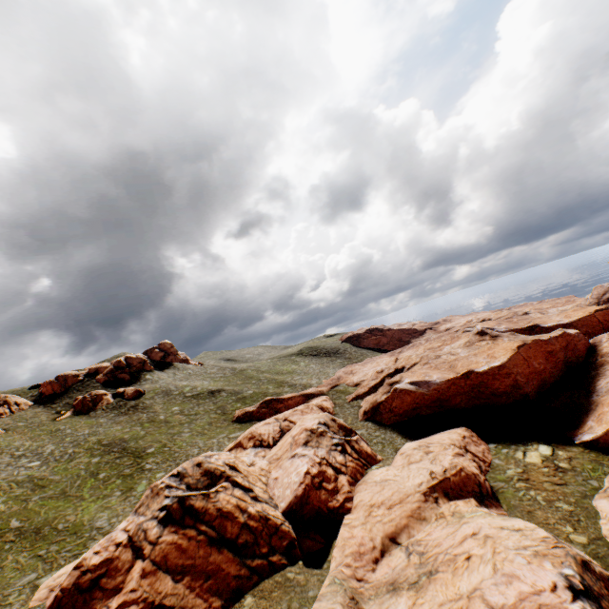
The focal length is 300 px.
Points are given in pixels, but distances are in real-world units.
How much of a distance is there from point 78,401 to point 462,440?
2689 inches

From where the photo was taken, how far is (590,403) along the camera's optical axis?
39938mm

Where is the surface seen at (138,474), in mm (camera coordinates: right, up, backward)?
(-20960, -21441, -38438)

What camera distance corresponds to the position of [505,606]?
50.2 feet

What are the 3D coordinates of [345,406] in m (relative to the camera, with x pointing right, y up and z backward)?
(7.35, -18.16, -54.06)

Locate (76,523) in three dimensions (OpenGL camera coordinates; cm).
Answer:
(-2282, -2196, -3048)

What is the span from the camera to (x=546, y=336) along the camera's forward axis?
175 ft

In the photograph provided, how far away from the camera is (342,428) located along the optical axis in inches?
1535

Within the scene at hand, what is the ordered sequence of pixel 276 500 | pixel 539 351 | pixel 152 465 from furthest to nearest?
pixel 539 351, pixel 152 465, pixel 276 500

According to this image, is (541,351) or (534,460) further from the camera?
(541,351)

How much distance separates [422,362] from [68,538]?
5304 centimetres

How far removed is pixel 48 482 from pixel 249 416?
27.2 meters

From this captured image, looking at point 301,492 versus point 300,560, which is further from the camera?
point 301,492

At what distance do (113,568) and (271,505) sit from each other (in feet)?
41.8

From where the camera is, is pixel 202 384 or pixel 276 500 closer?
pixel 276 500

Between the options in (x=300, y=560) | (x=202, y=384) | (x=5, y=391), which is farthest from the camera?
(x=5, y=391)

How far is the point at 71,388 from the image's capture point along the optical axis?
66938 millimetres

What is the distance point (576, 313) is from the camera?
66.1m

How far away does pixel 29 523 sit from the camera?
30.5 m

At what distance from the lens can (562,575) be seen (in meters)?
15.5

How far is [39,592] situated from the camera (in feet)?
77.8

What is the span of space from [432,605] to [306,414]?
31623 millimetres

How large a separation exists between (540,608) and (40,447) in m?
60.9
